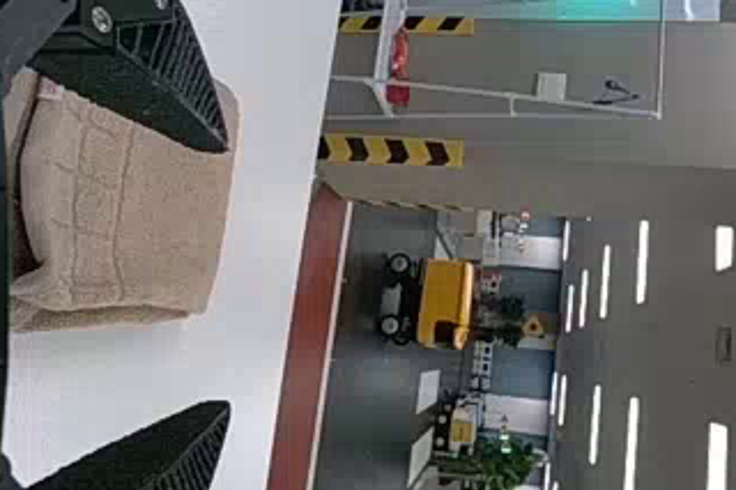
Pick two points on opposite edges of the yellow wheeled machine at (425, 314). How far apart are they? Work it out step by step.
Actual size ≈ 71.8 cm
Edges: (422, 344), (431, 261)
Apparent size = √((431 − 422)² + (344 − 261)²) = 83 px
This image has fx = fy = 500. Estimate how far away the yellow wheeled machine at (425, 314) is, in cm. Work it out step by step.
Distance from the camera = focal length × actual size ÷ apparent size = 500 × 71.8 ÷ 83 = 432.5 cm
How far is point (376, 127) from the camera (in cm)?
234.8
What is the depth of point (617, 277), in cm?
793.9
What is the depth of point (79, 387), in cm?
31.7
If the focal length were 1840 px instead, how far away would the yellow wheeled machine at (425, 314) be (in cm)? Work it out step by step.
Distance from the camera = focal length × actual size ÷ apparent size = 1840 × 71.8 ÷ 83 = 1591.7 cm
